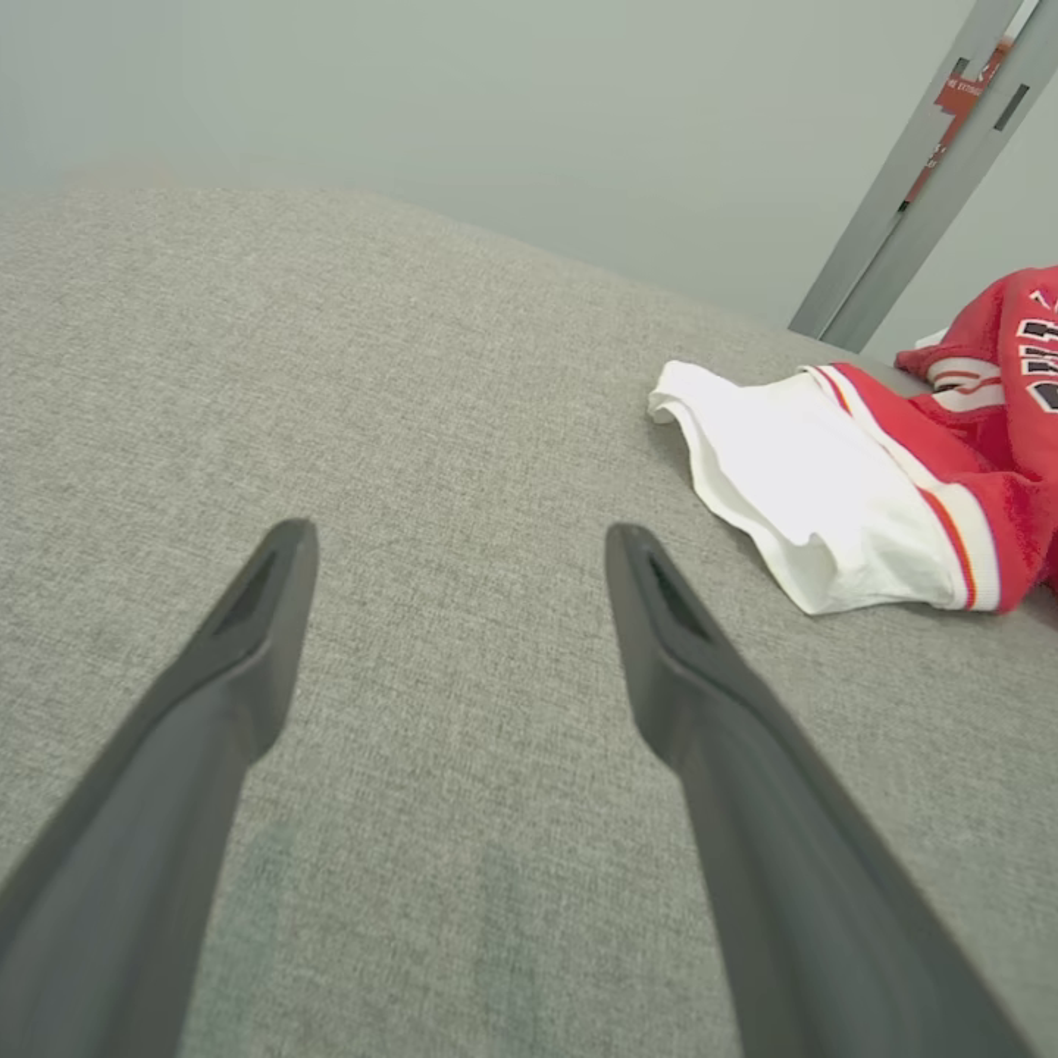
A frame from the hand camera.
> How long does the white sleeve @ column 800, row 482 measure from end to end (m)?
0.111 meters
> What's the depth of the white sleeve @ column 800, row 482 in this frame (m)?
0.238 meters
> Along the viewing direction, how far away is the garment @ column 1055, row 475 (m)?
0.223 meters
